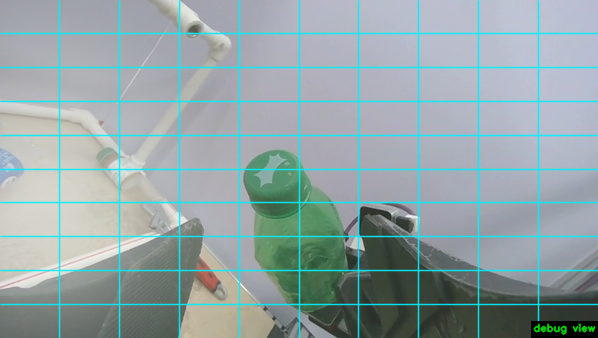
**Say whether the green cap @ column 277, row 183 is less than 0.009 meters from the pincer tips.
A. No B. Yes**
A. No

